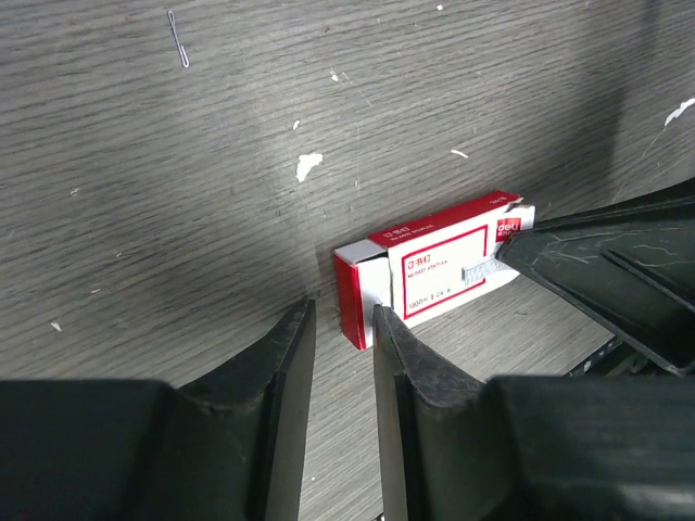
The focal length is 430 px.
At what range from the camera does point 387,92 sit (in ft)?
0.455

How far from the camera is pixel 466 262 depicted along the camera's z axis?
166 millimetres

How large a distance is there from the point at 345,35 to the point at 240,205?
59 mm

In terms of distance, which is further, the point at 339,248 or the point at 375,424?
the point at 375,424

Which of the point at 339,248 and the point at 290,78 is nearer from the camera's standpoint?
the point at 290,78

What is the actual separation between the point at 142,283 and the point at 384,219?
0.273 ft

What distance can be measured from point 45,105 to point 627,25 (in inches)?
8.95

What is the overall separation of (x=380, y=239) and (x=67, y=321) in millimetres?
98

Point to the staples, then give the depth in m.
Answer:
(480, 270), 0.171 m

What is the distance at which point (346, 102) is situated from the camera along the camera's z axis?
132 mm

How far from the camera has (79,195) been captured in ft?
0.341

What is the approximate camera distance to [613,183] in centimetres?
23.0

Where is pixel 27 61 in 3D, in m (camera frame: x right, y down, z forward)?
(-0.069, -0.043, 0.090)

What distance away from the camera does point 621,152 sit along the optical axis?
224 mm

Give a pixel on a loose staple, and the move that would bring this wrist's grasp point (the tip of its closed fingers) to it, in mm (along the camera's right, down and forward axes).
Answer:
(176, 37), offset (-40, -72, -47)

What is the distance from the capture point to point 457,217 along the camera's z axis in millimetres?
162

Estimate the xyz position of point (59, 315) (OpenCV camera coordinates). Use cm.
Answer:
(-7.6, 1.4, 11.1)

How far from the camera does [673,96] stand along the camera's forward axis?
0.231 m

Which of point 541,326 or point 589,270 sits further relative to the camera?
point 541,326
